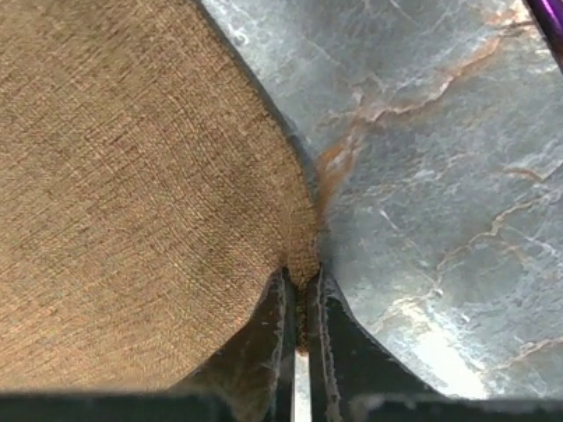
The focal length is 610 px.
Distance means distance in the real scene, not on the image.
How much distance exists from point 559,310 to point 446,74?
6.9cm

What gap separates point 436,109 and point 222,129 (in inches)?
1.78

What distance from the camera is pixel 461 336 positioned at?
0.509 ft

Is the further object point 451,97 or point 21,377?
point 21,377

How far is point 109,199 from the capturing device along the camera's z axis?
0.483ft

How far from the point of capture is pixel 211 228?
14.7 centimetres

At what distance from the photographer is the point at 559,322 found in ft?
0.49

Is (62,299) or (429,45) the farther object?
(62,299)

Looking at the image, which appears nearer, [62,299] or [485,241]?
[485,241]

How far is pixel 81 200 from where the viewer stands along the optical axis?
0.486ft

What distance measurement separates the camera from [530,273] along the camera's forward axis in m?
0.14

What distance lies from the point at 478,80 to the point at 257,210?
2.24 inches

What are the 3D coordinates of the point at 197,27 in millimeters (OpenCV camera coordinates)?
(-16, -36, 119)

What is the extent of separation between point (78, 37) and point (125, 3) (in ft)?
0.04

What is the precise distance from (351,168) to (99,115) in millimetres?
56

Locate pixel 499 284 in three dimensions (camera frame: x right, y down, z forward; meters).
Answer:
(0.053, 0.018, 0.144)

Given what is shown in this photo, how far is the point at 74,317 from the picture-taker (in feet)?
0.56

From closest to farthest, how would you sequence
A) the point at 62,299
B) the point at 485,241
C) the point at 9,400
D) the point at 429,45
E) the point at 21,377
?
the point at 9,400, the point at 429,45, the point at 485,241, the point at 62,299, the point at 21,377

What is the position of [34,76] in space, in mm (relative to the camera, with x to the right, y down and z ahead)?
(-52, -29, 131)

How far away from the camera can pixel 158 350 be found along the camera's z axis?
6.85 inches

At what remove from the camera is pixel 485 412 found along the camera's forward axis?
0.109 ft

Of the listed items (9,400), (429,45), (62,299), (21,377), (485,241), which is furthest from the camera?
(21,377)
